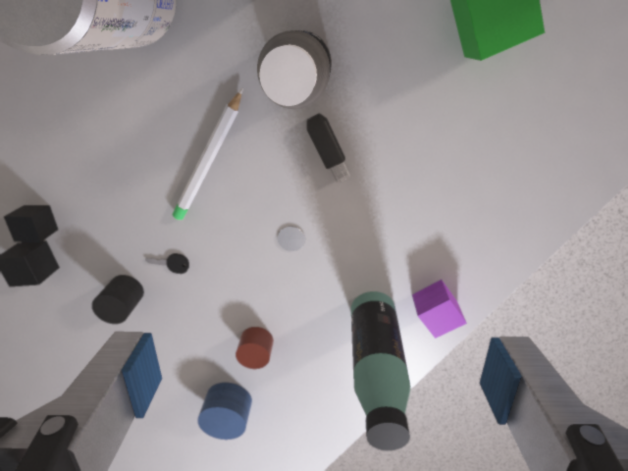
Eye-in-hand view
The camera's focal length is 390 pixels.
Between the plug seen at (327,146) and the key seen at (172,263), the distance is 190 mm.
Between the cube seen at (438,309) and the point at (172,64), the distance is 299 mm.
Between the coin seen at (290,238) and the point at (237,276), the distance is 70 mm.
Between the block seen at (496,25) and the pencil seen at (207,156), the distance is 224 mm.
